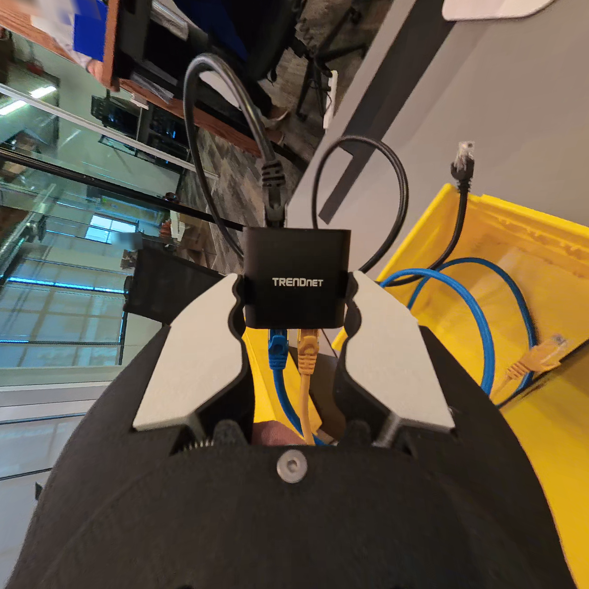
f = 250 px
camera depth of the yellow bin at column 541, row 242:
20.2 cm
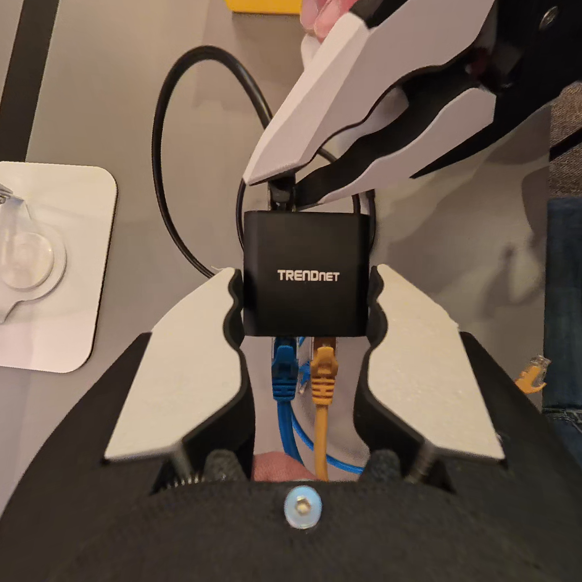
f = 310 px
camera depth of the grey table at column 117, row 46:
37.5 cm
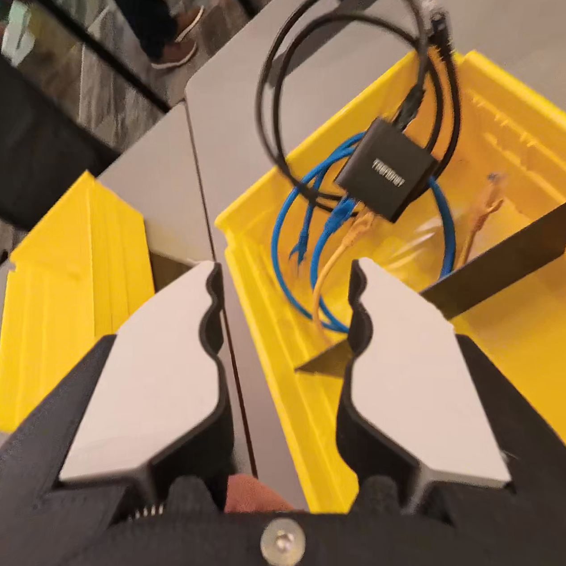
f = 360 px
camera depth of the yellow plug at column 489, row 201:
23.3 cm
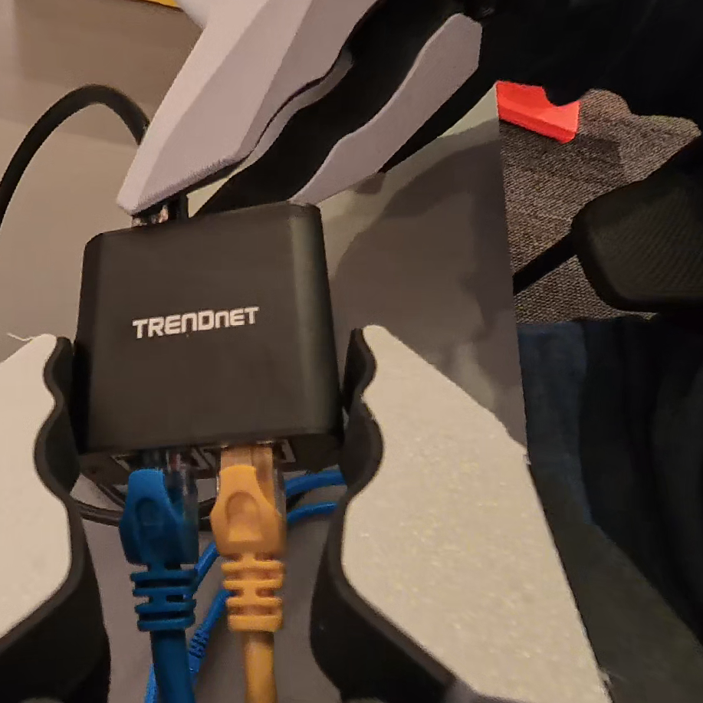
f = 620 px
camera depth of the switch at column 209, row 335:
11.3 cm
